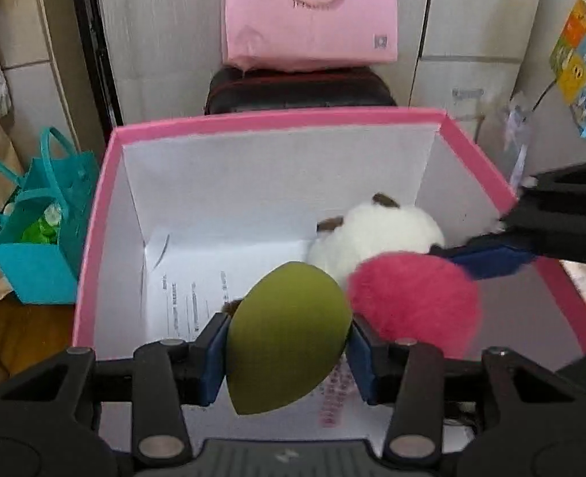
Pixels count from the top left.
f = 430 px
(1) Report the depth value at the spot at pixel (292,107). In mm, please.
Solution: 719 mm
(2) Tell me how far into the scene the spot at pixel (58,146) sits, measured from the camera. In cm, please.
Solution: 85.1 cm
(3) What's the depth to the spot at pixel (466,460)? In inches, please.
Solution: 2.2 in
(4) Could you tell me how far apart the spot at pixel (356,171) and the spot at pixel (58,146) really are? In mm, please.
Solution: 834 mm
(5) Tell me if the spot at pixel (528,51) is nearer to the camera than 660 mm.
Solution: no
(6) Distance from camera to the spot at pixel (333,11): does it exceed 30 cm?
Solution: yes
